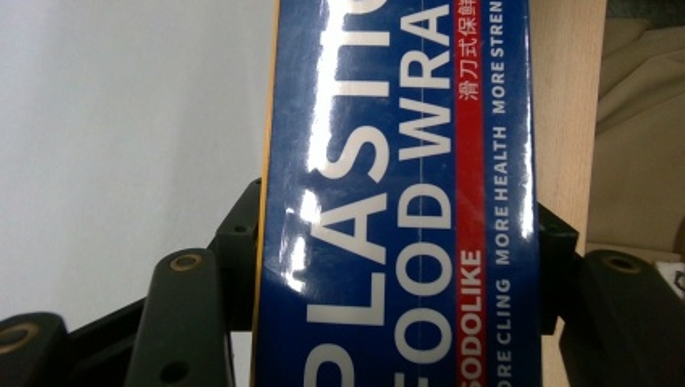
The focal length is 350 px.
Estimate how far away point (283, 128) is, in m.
0.075
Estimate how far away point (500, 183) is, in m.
0.069
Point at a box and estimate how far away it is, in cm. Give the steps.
Location: (396, 186)
Endpoints: (262, 193), (533, 193)
Size in the image = 533 − 262 = 271 px
Real size ≈ 5.4 cm
Distance from the camera = focal length × real size ÷ size in the image = 350 × 5.4 ÷ 271 = 7.0 cm
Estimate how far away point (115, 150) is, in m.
0.166
